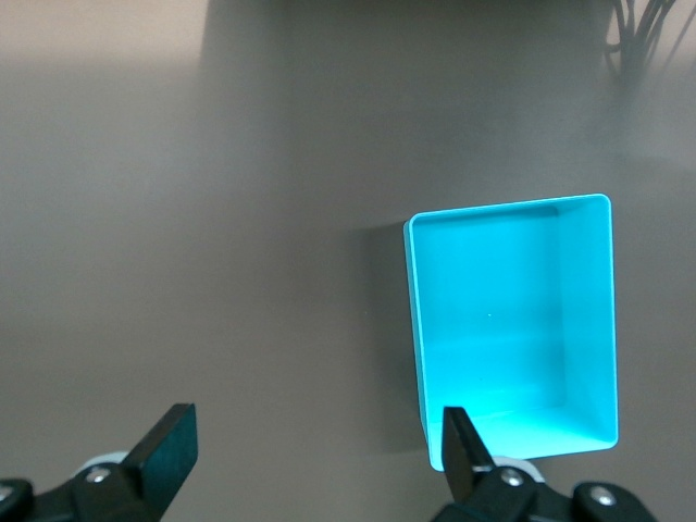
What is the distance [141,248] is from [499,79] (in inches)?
20.96

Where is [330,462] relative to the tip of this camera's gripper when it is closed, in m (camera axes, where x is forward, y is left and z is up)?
(0.444, 0.019, -0.230)

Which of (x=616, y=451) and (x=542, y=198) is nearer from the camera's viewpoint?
(x=542, y=198)

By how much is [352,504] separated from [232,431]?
208 millimetres

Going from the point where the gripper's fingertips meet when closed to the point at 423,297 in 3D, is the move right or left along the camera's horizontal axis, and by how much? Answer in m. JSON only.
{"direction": "right", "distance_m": 0.112}

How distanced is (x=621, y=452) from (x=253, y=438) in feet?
1.789

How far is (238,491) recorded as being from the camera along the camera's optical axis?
23.86 inches

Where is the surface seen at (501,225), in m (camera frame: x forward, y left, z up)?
(0.581, -0.209, 0.051)

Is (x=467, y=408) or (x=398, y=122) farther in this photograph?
(x=467, y=408)

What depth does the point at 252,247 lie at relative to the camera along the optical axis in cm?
57.1

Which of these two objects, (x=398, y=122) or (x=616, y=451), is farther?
(x=616, y=451)

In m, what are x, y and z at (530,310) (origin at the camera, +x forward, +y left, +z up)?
(0.594, -0.254, -0.068)

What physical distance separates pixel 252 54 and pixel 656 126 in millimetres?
556

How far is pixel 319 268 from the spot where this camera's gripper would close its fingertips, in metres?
0.419

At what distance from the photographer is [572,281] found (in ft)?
1.869

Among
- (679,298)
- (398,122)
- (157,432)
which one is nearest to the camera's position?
(157,432)

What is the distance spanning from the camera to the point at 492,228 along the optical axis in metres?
0.581

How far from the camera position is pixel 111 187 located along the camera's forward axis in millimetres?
557

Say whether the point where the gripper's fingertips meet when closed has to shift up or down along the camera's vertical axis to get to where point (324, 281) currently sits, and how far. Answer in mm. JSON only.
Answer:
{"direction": "up", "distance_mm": 34}

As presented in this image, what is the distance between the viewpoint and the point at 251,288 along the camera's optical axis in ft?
1.894

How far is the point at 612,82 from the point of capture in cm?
56.6

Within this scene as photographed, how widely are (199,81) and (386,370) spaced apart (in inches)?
18.31

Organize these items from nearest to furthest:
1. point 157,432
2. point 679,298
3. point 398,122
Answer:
point 157,432
point 398,122
point 679,298

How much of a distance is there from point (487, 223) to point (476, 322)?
140 millimetres

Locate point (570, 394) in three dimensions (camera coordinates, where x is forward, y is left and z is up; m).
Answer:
(0.597, -0.314, -0.188)

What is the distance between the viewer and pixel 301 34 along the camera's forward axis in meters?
0.545

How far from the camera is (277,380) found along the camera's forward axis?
0.592 metres
